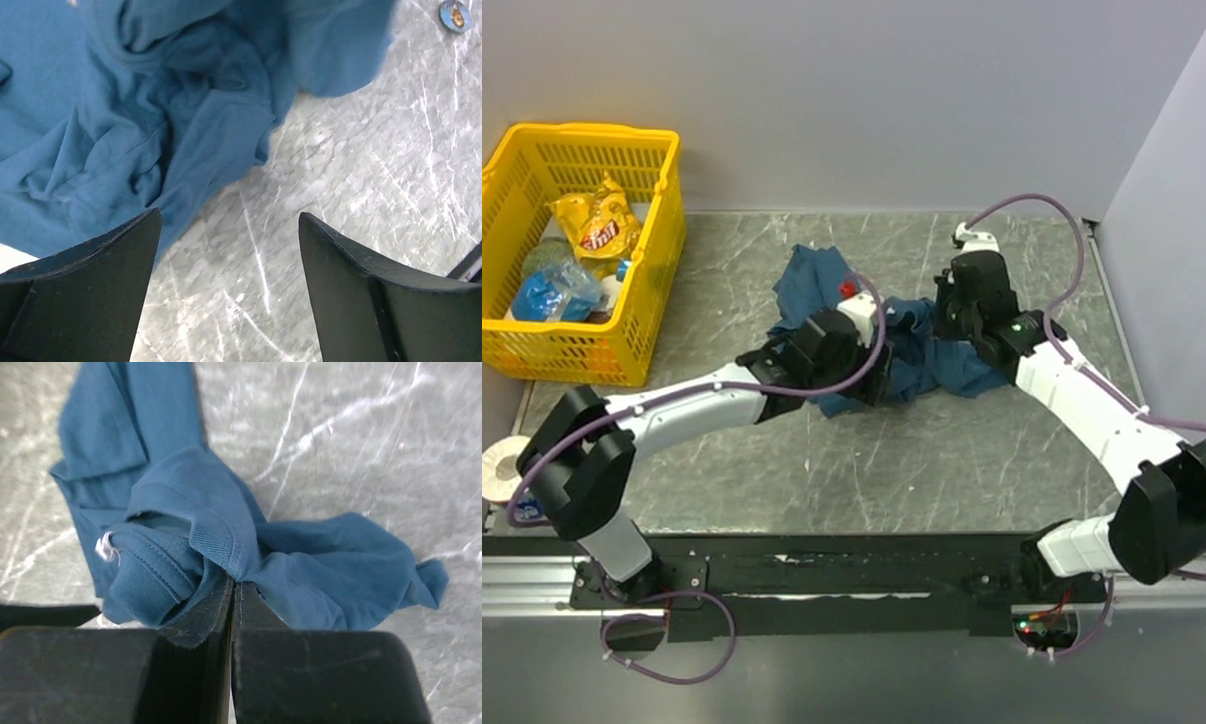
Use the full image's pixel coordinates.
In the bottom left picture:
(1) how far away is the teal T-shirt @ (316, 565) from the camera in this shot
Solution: 10.0 in.
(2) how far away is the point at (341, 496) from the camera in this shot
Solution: 12.8 in.
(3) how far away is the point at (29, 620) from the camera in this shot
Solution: 7.8 in.
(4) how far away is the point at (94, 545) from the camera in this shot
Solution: 14.5 in.
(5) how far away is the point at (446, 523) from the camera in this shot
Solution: 12.1 in.
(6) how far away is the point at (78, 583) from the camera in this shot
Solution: 14.7 in.
